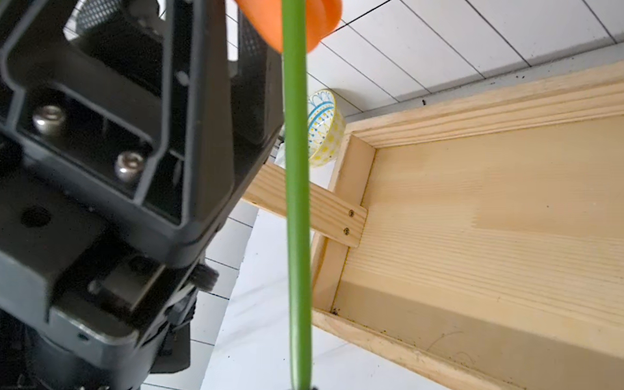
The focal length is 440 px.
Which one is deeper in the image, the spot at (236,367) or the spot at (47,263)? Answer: the spot at (236,367)
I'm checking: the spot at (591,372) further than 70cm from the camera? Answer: no
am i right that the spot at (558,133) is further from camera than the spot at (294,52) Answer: yes
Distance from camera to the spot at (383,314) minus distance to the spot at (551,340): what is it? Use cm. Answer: ~14.3cm
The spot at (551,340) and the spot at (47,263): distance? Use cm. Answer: ~34.0cm
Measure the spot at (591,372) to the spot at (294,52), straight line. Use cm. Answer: ~32.2cm
